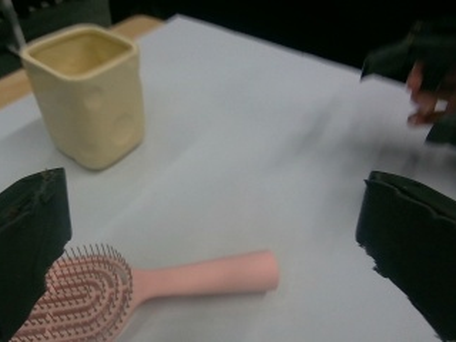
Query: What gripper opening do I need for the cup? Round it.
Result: 0.10m.
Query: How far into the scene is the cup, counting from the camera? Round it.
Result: 0.25m.
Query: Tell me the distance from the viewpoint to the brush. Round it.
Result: 0.22m.
